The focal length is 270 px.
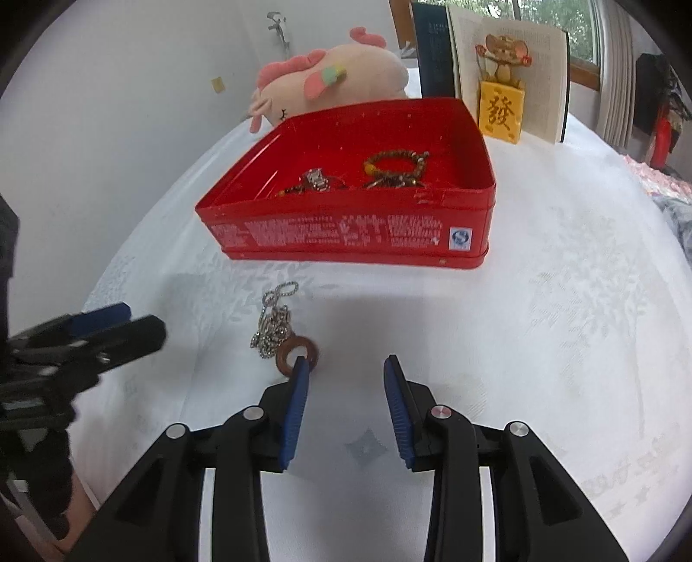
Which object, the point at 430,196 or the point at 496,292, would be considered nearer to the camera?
the point at 430,196

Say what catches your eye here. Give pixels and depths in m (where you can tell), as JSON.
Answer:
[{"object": "beads", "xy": [396, 162], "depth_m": 0.289}, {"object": "bright red tin", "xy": [346, 238], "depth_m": 0.189}, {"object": "reddish-brown ring", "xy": [297, 350]}, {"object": "silver chain", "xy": [273, 320]}, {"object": "white bedsheet", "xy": [562, 346], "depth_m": 0.127}]

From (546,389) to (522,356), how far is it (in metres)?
0.027

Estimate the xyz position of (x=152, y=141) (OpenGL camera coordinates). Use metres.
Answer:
(-0.902, 0.719, -0.836)

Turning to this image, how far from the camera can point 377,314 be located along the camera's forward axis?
0.178m

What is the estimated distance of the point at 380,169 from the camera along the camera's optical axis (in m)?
0.286

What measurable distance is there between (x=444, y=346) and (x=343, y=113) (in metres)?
0.323

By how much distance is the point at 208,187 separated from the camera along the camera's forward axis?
1.319 ft

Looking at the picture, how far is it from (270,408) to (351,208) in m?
0.128

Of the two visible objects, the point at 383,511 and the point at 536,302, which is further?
the point at 536,302

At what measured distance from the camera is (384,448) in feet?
0.418

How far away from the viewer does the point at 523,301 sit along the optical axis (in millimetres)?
153

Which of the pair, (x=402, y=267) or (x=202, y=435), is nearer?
(x=202, y=435)

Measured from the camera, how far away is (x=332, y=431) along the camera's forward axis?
14.0cm

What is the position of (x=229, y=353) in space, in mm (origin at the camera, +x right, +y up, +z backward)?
(-90, -46, -189)

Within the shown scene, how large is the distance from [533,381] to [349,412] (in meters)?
0.113

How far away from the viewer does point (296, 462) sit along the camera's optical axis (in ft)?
0.434

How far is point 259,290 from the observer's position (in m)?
0.219
